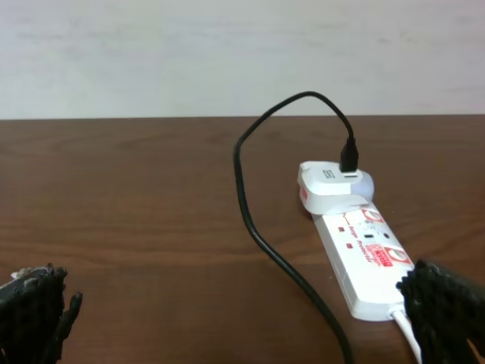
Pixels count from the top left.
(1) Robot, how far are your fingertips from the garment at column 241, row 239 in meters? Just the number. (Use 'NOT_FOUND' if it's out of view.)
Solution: NOT_FOUND
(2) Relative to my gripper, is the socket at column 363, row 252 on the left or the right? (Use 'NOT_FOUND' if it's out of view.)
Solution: right
